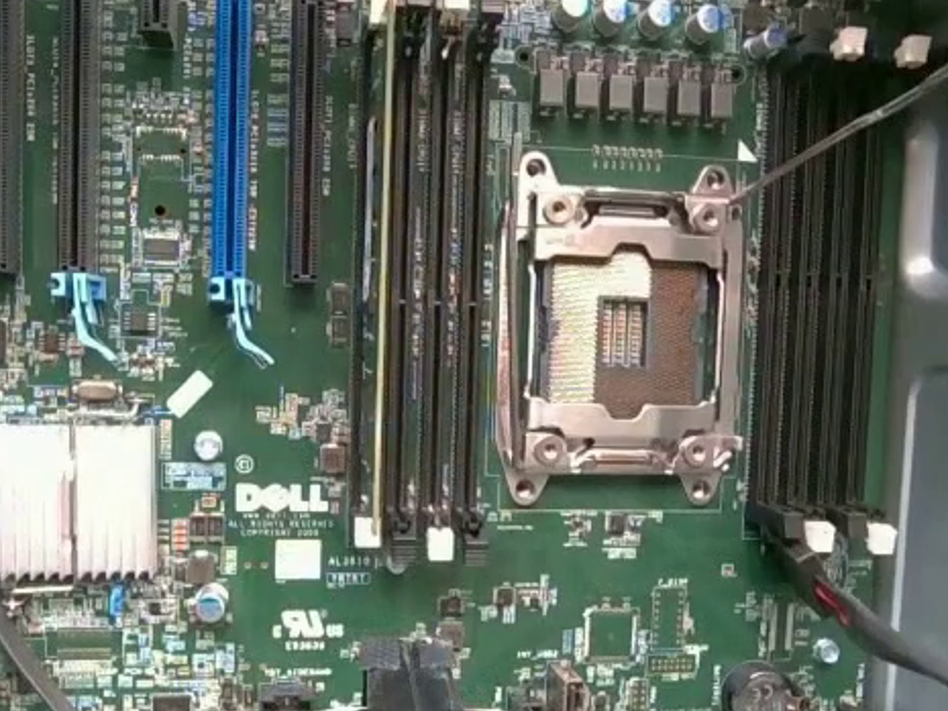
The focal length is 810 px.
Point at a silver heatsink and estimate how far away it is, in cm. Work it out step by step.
Location: (70, 514)
Endpoints: (70, 426), (70, 581)
Span in pixels = 581 - 426 = 155 px
Physical span ~ 4.3 cm
Depth = focal length * physical span / span in pixels = 810 * 4.3 / 155 = 22.5 cm
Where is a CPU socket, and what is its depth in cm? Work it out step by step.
Location: (618, 280)
Endpoints: (618, 472), (621, 189)
Span in pixels = sqrt((621 - 618)**2 + (472 - 189)**2) = 283 px
Physical span ~ 8.3 cm
Depth = focal length * physical span / span in pixels = 810 * 8.3 / 283 = 23.8 cm
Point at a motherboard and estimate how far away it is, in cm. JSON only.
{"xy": [359, 280], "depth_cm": 23.0}
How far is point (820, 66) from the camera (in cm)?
23.2
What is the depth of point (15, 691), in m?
0.226
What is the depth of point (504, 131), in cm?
23.3
